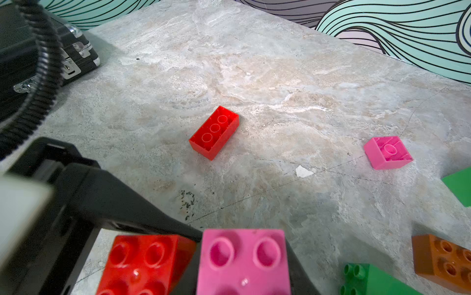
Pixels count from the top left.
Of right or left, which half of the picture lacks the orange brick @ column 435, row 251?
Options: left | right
left
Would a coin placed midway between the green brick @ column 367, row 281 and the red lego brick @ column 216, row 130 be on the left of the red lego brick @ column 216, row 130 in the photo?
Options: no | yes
no
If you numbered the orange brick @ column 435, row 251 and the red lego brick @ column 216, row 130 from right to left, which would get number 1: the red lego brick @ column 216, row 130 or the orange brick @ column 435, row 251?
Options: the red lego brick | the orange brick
the orange brick
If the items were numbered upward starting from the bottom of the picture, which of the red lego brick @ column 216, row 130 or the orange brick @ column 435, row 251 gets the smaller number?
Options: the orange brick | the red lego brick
the orange brick
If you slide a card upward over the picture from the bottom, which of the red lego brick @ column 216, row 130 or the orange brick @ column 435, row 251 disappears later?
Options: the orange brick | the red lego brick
the red lego brick
